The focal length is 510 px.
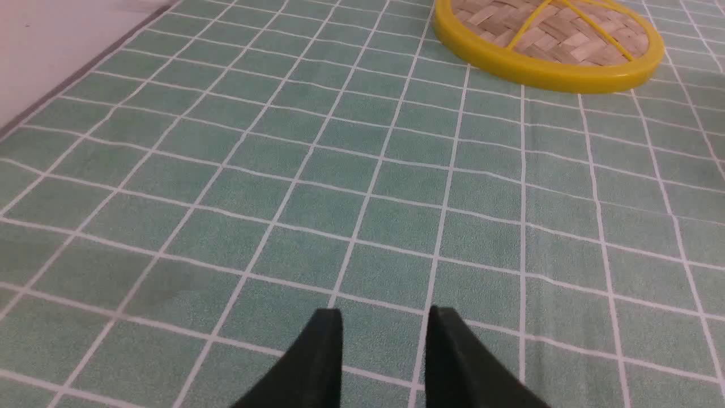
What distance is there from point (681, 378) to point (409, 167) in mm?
192

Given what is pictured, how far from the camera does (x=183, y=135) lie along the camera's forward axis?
352 mm

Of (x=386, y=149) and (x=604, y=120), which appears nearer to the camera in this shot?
(x=386, y=149)

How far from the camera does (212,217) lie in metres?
0.299

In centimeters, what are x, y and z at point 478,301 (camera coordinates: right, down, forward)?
(6.0, 4.8, 27.2)

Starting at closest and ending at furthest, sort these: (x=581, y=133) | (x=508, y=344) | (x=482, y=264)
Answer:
(x=508, y=344) → (x=482, y=264) → (x=581, y=133)

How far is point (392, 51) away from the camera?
0.460 metres

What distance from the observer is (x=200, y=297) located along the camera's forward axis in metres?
0.260

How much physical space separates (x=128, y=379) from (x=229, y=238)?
0.090 meters

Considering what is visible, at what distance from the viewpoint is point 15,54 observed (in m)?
0.374

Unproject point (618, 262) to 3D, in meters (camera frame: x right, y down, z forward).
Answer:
(0.148, 0.030, 0.301)

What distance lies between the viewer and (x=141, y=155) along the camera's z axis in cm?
33.4

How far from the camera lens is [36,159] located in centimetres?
32.3

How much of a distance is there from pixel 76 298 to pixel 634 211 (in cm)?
33.1

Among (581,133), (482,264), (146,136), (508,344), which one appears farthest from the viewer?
(581,133)

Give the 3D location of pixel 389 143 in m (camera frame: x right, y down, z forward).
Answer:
(0.018, -0.048, 0.363)

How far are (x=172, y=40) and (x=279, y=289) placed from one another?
11.29 inches

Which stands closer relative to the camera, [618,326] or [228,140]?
[618,326]

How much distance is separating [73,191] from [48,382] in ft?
0.410

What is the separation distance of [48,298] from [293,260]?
0.120m

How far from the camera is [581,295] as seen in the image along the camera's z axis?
28.1 cm

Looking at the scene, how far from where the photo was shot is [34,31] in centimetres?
39.1

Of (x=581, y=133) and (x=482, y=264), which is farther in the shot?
(x=581, y=133)
